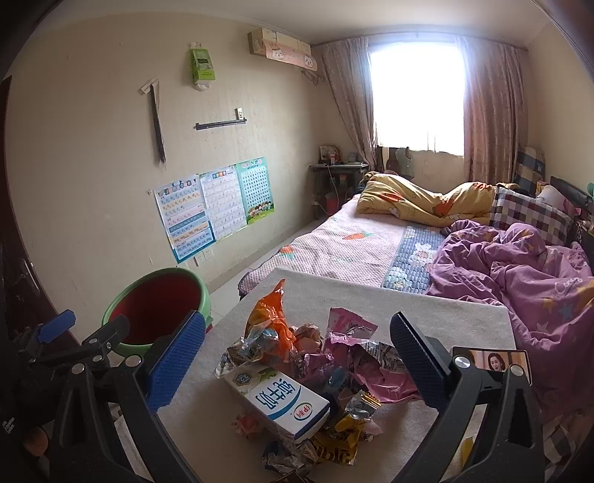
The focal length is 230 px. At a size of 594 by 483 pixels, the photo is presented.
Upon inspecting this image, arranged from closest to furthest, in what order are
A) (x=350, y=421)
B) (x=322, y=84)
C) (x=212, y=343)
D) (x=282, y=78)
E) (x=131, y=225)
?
(x=350, y=421) → (x=212, y=343) → (x=131, y=225) → (x=282, y=78) → (x=322, y=84)

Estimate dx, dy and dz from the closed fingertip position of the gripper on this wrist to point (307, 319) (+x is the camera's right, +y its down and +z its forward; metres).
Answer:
(0.019, 0.082, 0.253)

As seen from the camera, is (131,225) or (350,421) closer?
(350,421)

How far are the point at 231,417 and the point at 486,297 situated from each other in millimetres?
947

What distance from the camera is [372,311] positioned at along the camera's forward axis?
14.81 inches

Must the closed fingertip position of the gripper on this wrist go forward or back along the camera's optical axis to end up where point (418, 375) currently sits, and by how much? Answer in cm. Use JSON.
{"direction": "back", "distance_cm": 5.8}

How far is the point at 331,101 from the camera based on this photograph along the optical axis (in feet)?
8.222

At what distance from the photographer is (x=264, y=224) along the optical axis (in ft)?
7.421

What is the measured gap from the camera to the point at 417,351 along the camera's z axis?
75 millimetres

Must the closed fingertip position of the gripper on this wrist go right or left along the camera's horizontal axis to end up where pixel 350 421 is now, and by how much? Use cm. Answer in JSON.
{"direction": "right", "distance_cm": 4.7}

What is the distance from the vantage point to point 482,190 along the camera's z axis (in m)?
1.227

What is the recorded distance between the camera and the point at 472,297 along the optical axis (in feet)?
2.196

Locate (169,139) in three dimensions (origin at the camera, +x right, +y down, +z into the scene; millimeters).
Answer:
(-876, -771, 1254)

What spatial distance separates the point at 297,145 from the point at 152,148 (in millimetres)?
1703

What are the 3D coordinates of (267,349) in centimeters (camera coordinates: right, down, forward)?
(-3.2, 10.6, 23.0)

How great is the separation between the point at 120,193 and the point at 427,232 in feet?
6.487

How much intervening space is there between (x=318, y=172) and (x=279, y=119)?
3.082 feet

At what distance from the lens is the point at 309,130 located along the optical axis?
2.599 meters

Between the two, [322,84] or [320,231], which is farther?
[322,84]

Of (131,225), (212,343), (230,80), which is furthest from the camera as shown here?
(230,80)

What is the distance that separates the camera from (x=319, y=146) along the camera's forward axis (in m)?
2.833

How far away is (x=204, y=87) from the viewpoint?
4.298 feet

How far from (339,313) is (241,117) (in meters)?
1.975

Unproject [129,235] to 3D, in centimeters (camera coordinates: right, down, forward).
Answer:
(-107.4, -10.2, 117.9)

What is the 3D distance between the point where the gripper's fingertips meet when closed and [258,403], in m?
0.128

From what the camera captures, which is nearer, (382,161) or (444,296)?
(444,296)

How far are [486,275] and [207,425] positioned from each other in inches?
46.45
